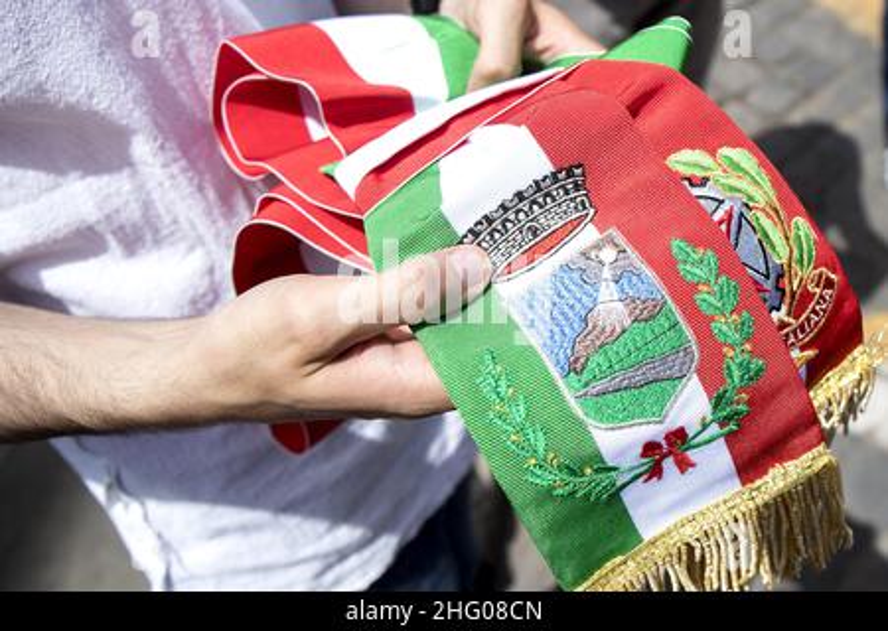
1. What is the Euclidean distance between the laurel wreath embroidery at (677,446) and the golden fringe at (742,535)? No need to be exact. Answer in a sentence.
A string stretched from the laurel wreath embroidery at (677,446) to the golden fringe at (742,535) would measure 5 centimetres.
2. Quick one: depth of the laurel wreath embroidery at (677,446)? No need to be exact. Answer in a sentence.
The estimated depth of the laurel wreath embroidery at (677,446) from the camera is 56 centimetres.
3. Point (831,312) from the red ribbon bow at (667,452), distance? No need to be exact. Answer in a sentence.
Between point (831,312) and the red ribbon bow at (667,452), the distance is 9 centimetres.
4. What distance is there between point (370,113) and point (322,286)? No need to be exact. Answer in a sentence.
From point (370,113) to point (322,286) it is 10 centimetres.
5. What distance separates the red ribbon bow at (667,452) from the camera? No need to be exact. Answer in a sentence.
The red ribbon bow at (667,452) sits 56 centimetres from the camera.
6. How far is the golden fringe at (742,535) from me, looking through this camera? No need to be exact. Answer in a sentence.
The golden fringe at (742,535) is at a depth of 58 centimetres.
